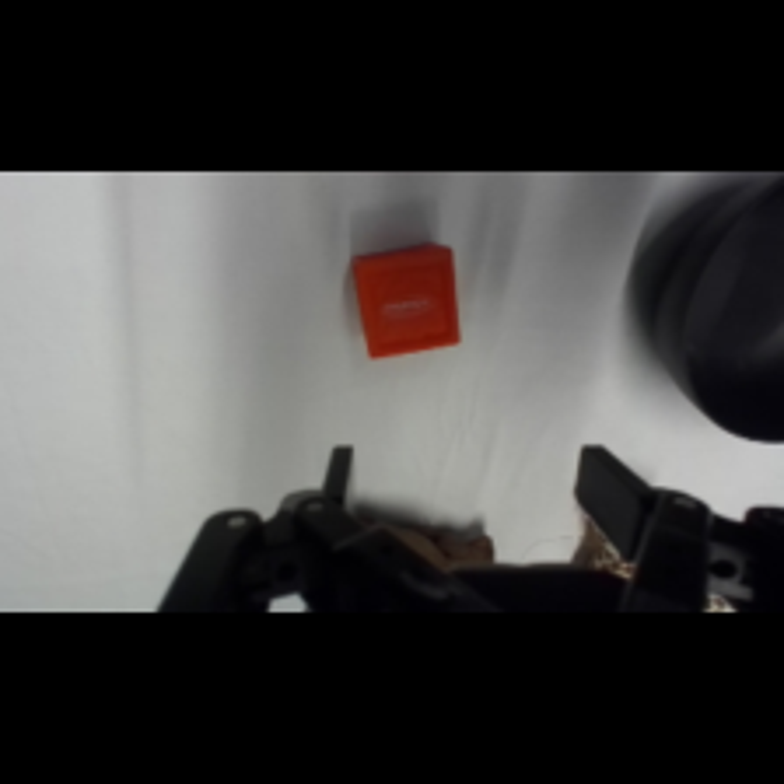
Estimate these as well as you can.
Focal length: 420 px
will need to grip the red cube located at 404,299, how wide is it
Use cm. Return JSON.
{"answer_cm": 5.1}

